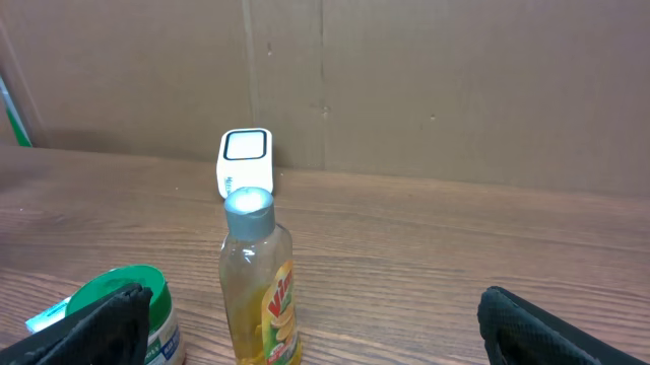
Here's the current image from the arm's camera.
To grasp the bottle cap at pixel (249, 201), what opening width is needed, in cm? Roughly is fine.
3 cm.
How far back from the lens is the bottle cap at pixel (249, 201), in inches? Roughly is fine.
8 in.
